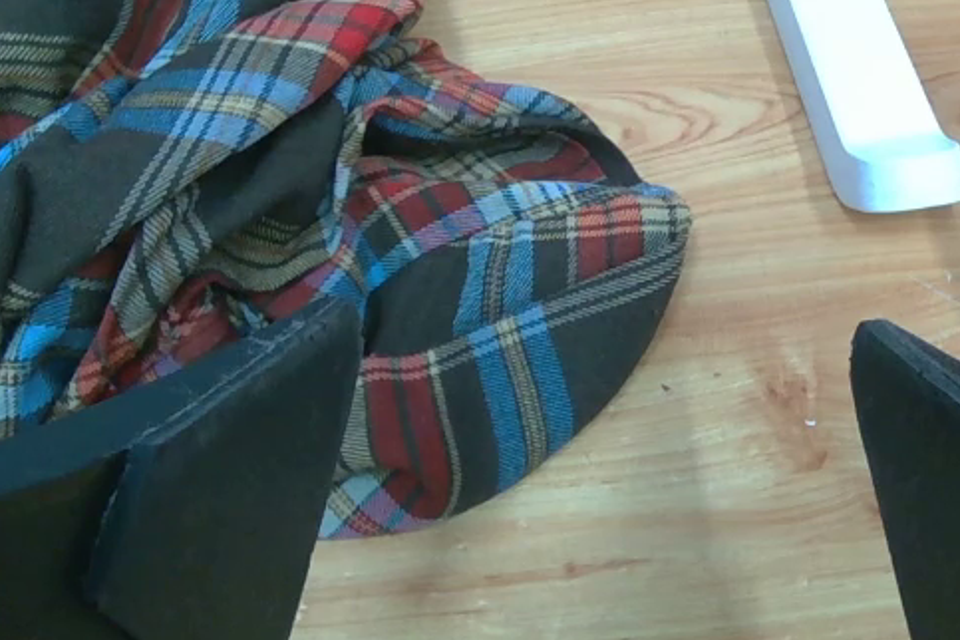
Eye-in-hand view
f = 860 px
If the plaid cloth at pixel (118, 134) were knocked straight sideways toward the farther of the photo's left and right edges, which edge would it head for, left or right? right
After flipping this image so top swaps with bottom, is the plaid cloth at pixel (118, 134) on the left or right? left
